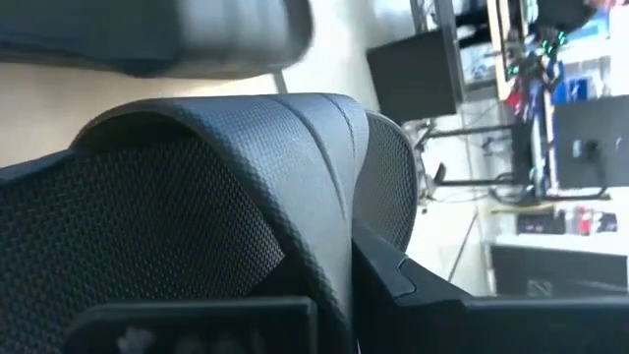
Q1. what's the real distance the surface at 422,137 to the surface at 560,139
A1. 121 centimeters

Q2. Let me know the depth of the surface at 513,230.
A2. 414 centimeters

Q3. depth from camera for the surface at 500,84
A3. 232 centimeters

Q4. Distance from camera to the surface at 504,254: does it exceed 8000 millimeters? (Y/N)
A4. N

